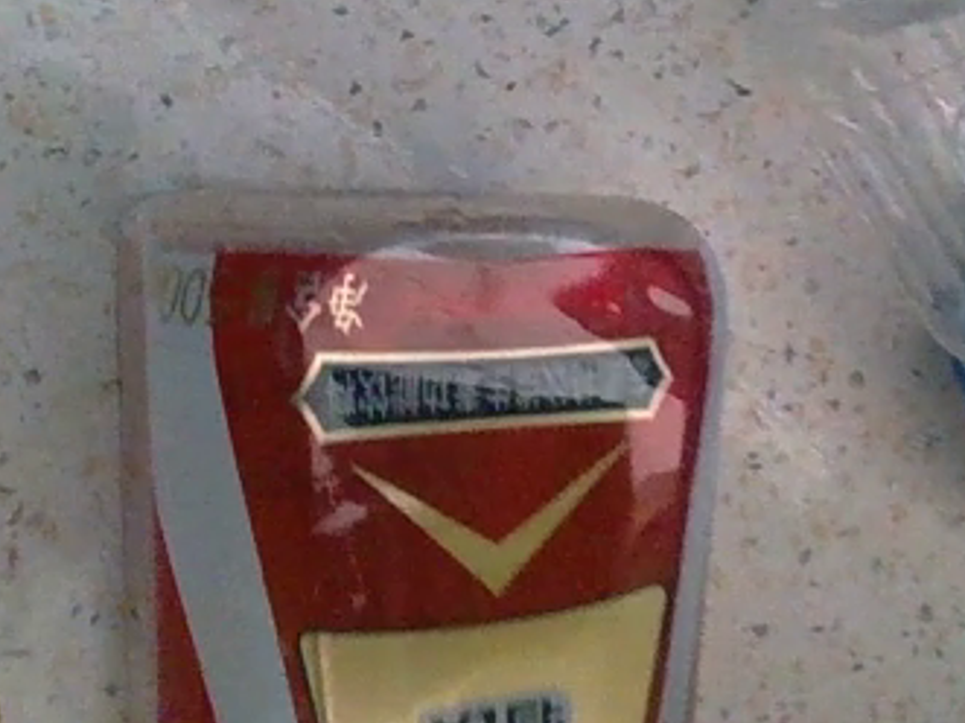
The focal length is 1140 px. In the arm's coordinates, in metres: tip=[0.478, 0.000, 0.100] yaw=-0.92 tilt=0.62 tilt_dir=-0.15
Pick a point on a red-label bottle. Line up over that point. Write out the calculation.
Red-label bottle: at (430, 593)
Spot straight below the gripper: (457, 612)
Error right in the picture ~ -0.002 m
Error up in the picture ~ 0.002 m
Picture right, in the arm's axes = (cos(yaw), sin(yaw)) = (cos(-0.92), sin(-0.92)) = (0.606, -0.796)
Picture up, in the arm's axes = (-sin(yaw), cos(yaw)) = (0.796, 0.606)
Move = error right * picture right + error up * picture up = -0.002 * (0.606, -0.796) + 0.002 * (0.796, 0.606) = (0.000, 0.003) m
New position = tip + move = (0.478, 0.000) + (0.000, 0.003) = (0.478, 0.003) m
Length of the move = sqrt(0.000**2 + 0.003**2) = 0.003 m
Lined up to begin with (within 0.02 m)? 0.003 < 0.02, so yes
